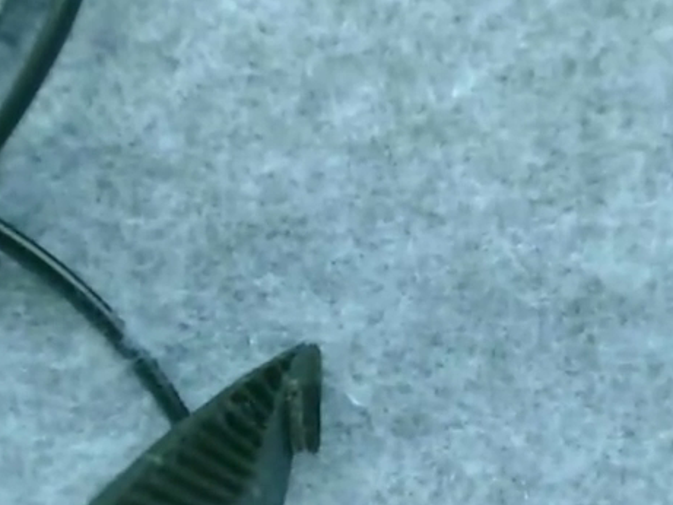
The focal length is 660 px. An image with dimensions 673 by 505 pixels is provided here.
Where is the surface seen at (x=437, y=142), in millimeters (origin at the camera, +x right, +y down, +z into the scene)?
(18, -20, 120)

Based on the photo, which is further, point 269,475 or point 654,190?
point 654,190

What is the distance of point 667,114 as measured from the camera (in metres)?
0.120

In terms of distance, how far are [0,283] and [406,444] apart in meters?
0.079

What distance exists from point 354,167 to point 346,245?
1.4 cm

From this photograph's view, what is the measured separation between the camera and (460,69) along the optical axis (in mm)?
119

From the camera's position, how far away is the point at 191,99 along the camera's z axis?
0.118 m

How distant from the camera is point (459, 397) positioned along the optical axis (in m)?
0.123

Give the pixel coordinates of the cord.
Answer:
(108, 323)

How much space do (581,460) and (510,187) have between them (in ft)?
0.175

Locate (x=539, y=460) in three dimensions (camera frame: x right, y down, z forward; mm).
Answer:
(38, 39, 124)

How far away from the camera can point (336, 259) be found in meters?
0.121

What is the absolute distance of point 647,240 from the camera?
0.398 ft

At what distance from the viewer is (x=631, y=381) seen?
12.3 cm

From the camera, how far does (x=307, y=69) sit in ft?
0.387

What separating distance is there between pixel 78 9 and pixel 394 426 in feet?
0.300

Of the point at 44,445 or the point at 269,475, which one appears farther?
the point at 44,445
